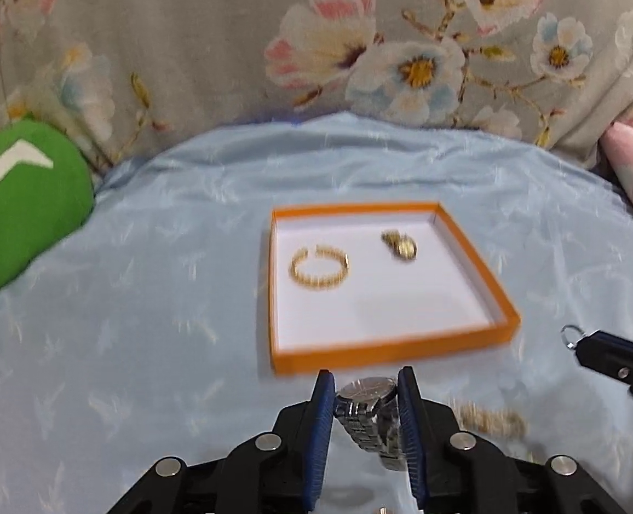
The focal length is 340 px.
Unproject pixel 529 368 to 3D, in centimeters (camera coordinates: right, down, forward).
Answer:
(17.8, 9.3, 23.2)

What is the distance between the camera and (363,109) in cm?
56.9

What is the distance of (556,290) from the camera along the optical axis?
302 millimetres

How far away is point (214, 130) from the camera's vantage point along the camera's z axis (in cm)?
53.6

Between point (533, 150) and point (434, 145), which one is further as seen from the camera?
point (533, 150)

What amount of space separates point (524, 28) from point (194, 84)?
0.592m

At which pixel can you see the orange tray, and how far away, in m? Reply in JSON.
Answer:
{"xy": [392, 348], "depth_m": 0.236}

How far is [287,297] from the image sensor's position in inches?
12.41

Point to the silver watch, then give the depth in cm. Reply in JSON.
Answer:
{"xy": [370, 409], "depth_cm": 11.1}

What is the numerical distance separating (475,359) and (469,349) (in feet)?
0.034

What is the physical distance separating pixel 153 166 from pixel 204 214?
18.3cm

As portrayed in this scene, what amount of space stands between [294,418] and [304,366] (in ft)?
0.514

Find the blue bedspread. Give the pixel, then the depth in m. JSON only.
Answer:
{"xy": [145, 350], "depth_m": 0.267}

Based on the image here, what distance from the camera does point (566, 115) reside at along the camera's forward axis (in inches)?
21.30

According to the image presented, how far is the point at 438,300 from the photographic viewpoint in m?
0.307

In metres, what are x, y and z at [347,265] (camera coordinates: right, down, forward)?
(0.032, 0.008, 0.345)

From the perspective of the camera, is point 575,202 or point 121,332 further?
point 575,202

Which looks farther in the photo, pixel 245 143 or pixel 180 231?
pixel 245 143

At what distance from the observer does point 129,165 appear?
0.547 m

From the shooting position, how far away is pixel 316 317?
0.295 meters
